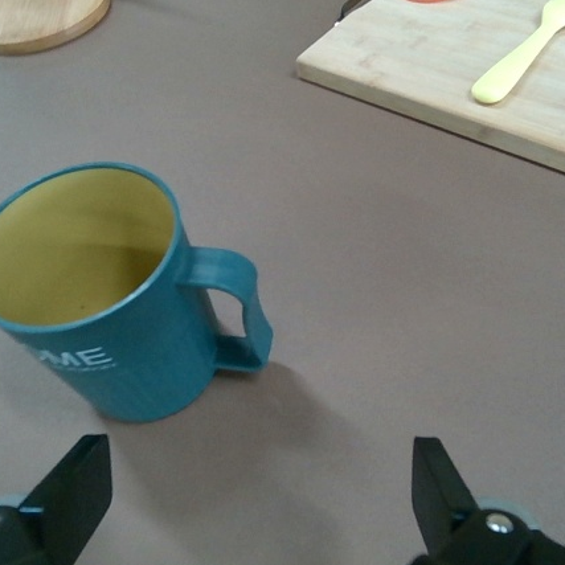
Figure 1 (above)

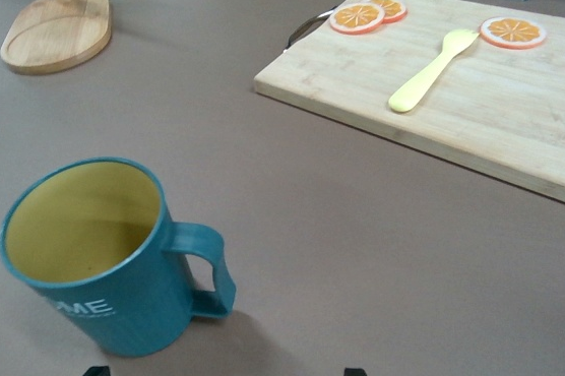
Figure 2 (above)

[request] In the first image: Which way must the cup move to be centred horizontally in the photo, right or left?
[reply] right
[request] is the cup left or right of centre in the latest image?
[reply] left
